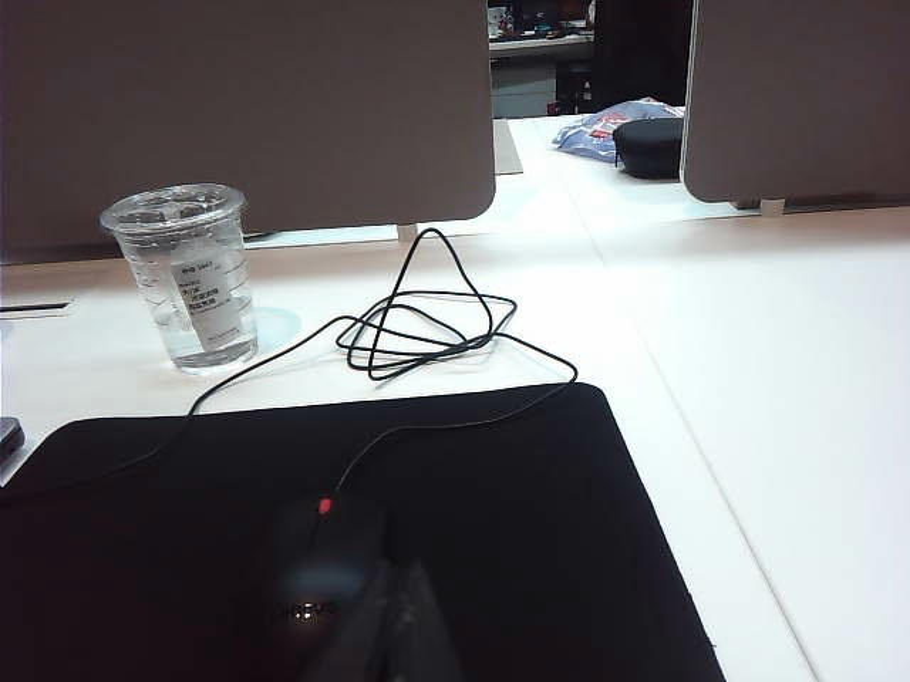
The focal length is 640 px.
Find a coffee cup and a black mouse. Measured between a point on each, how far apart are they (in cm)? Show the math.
Coffee cup: pixel (185, 277), depth: about 44.3 cm
Black mouse: pixel (320, 567), depth: about 26.3 cm
Gap in the image plane: about 18.8 cm
Depth gap = 44.3 - 26.3 = 18.0 cm
Total distance = sqrt(gap in the image plane^2 + depth gap^2) = sqrt(18.8^2 + 18.0^2) = 26.0 cm
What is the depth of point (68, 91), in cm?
64.8
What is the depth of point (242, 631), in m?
0.275
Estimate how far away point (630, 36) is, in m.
2.906
